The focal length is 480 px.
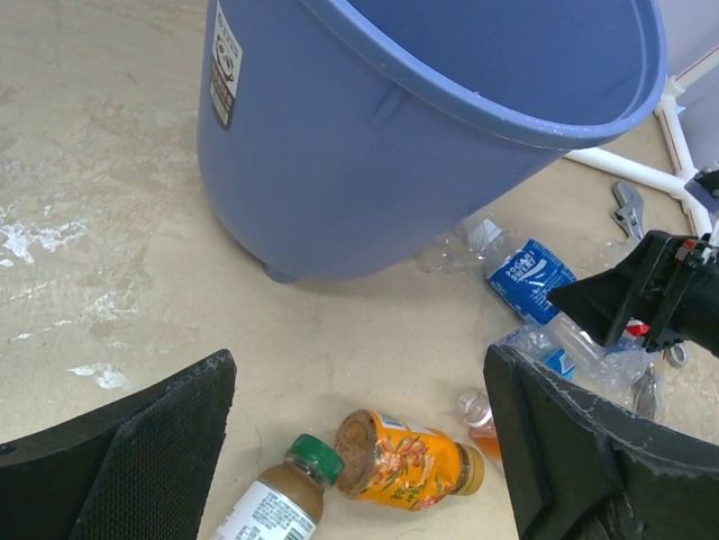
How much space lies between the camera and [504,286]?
471mm

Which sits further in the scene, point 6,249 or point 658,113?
point 658,113

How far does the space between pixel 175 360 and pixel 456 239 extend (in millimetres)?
292

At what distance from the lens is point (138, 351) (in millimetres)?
353

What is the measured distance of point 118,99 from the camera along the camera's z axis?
0.414 m

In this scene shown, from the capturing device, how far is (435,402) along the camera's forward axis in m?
0.429

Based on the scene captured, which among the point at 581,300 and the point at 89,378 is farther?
the point at 581,300

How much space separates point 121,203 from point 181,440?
12.91 inches

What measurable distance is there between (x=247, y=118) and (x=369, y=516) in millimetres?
302

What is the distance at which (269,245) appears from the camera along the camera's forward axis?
13.66 inches

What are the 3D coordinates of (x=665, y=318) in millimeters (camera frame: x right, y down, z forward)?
(235, 37, 352)

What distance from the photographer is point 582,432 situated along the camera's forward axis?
3.20 inches

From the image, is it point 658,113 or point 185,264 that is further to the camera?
point 658,113

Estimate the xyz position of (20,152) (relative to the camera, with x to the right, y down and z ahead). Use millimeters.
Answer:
(-248, -86, 370)

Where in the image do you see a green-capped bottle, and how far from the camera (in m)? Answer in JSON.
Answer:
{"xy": [274, 507], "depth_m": 0.305}

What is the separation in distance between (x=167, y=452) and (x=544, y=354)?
16.16 inches

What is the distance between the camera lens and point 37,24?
0.411m

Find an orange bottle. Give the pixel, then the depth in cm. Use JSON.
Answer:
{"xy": [410, 461], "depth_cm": 33.7}

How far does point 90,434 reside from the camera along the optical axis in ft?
0.270
